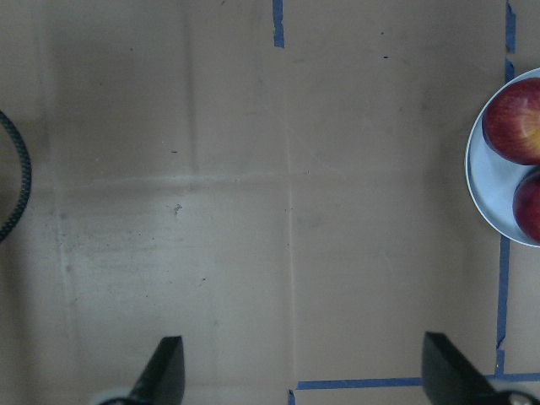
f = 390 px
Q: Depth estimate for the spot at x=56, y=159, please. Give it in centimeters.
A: around 41.6cm
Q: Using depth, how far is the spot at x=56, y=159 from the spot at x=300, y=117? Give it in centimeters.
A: around 26.2cm
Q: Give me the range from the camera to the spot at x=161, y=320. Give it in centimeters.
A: around 43.7cm
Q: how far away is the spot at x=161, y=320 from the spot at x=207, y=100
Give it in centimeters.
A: around 24.5cm
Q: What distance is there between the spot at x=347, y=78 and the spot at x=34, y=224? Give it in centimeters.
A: around 36.9cm
